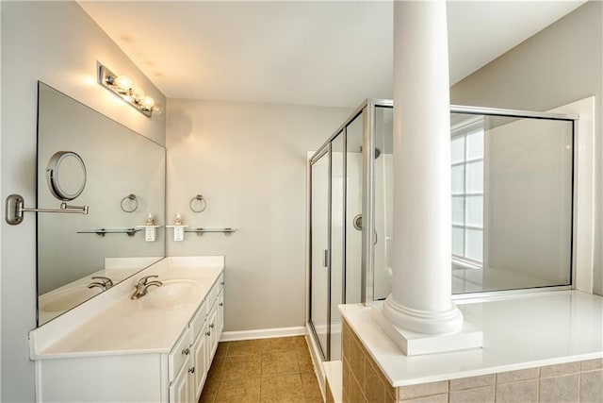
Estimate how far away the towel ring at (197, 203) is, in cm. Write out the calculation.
Edge pixels: (197, 194), (197, 213)
True span ~ 19.6 cm
Span in pixels = 213 - 194 = 19 px
Focal length ~ 230 px
Distance from the camera = focal length * true span / span in pixels = 230 * 19.6 / 19 = 237.3 cm
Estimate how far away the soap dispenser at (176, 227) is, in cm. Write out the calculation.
Edge pixels: (177, 213), (180, 241)
True span ~ 28.9 cm
Span in pixels = sqrt((180 - 177)**2 + (241 - 213)**2) = 28 px
Distance from the camera = focal length * true span / span in pixels = 230 * 28.9 / 28 = 237.4 cm
